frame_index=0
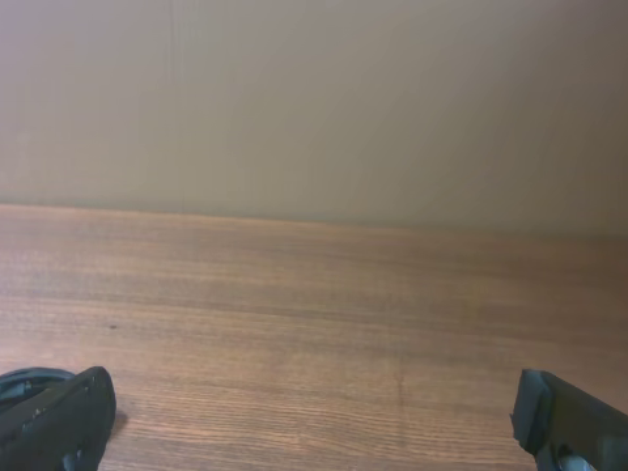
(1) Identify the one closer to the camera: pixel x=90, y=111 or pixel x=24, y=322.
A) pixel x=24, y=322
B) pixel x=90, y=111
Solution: A
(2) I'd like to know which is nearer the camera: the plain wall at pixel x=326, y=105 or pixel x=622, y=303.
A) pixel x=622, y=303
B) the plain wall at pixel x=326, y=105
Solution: A
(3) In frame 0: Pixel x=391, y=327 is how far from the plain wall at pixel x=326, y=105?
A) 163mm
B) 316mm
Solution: B
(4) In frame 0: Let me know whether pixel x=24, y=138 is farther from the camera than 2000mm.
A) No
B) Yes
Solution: A
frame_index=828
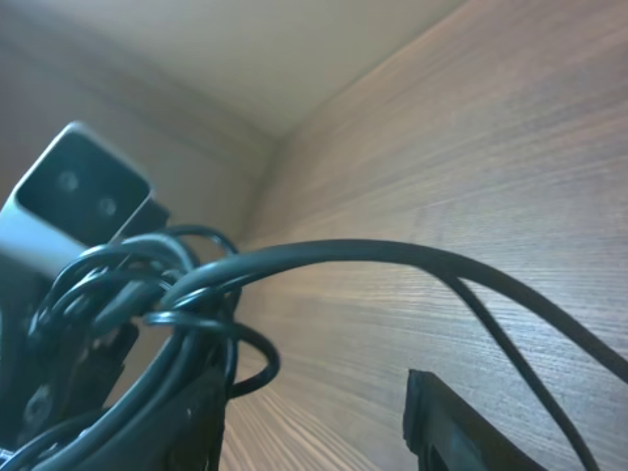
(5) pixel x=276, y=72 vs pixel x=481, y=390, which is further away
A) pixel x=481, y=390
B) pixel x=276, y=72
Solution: B
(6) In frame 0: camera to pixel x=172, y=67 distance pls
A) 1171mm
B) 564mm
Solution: B
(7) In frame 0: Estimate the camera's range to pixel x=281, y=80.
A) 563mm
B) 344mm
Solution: A
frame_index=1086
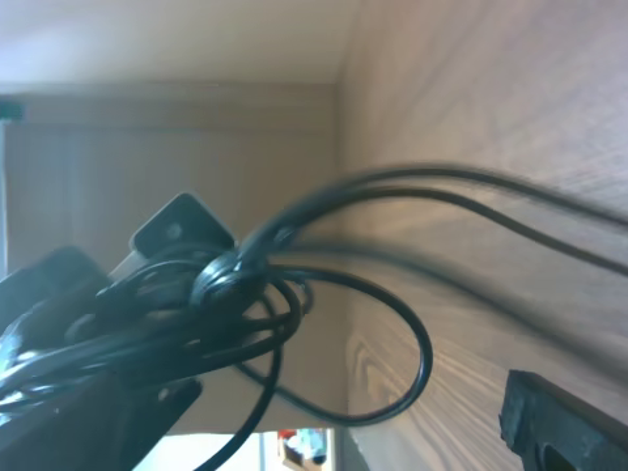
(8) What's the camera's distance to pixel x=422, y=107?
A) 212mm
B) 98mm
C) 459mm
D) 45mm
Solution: C
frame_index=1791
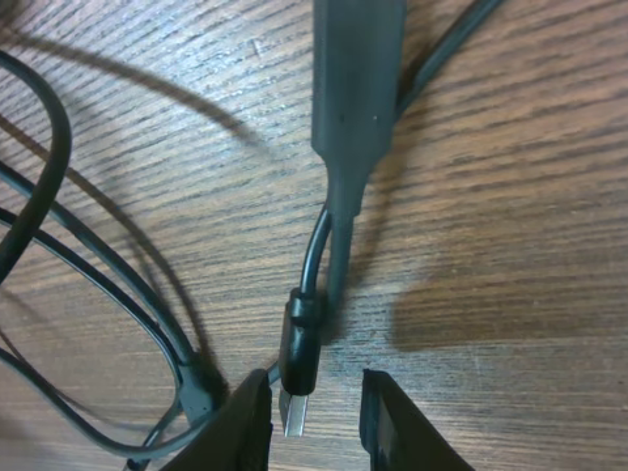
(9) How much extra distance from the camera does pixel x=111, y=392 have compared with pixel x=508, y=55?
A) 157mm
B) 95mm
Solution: B
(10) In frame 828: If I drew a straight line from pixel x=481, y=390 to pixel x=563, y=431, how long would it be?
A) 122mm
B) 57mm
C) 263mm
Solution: B
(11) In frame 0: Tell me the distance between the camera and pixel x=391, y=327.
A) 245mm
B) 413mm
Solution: B
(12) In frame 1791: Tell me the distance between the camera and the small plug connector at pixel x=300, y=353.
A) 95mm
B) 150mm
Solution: A
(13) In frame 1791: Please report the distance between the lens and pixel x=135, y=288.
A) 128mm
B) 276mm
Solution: A
